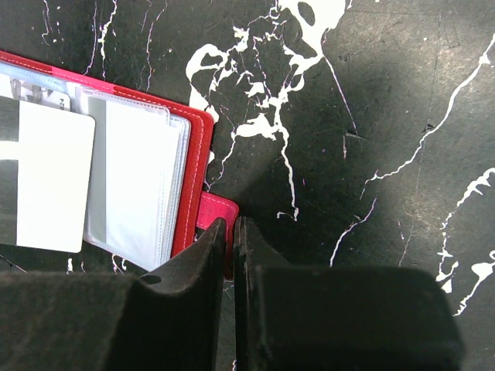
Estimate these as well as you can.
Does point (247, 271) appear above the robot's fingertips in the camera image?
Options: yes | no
no
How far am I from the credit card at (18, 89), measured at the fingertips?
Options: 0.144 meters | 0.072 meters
0.144 meters
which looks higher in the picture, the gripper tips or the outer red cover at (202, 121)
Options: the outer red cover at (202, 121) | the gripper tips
the outer red cover at (202, 121)
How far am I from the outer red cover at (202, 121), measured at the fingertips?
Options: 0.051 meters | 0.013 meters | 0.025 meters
0.051 meters
